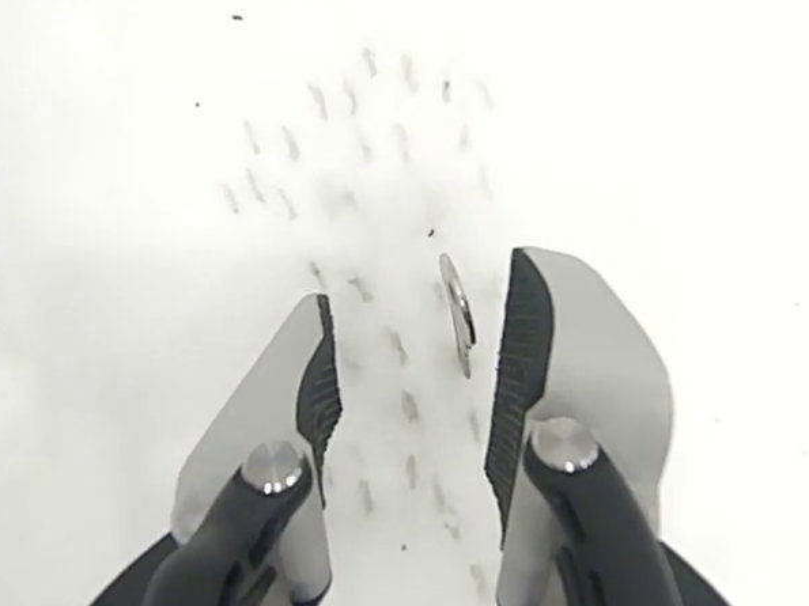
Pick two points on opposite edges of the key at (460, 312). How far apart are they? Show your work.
Real size ≈ 2.4 cm
Opposite edges: (448, 255), (470, 360)
Size in pixels = √((470 − 448)² + (360 − 255)²) = 107 px
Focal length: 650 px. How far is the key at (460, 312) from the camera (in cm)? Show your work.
Distance = focal length × real size / size in pixels = 650 × 2.4 / 107 = 14.6 cm
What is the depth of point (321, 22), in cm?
14.2
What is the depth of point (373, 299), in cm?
14.6
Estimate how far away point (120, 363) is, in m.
0.141
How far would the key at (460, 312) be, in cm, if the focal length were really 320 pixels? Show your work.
Distance = focal length × real size / size in pixels = 320 × 2.4 / 107 = 7.2 cm
